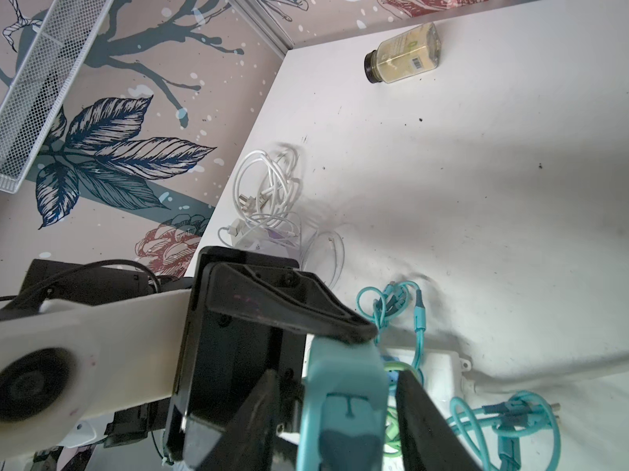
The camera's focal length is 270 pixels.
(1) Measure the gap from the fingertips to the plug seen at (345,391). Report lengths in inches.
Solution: About 0.6 inches straight-line.
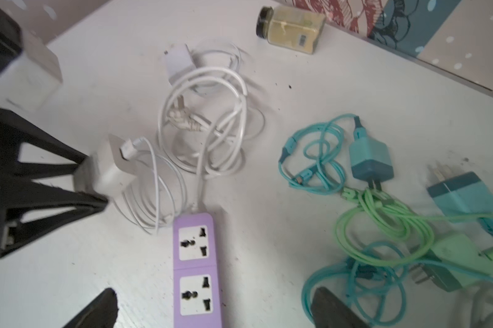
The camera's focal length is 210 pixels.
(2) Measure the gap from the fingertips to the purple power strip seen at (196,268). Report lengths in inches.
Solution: About 5.5 inches straight-line.
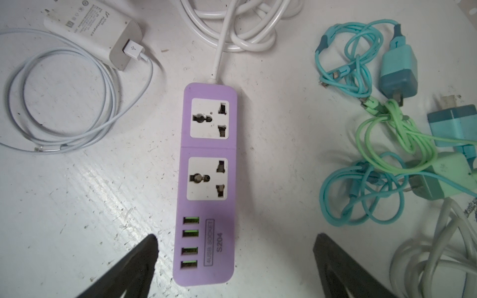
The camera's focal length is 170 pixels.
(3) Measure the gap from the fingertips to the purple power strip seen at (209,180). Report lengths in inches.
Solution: About 2.3 inches straight-line.
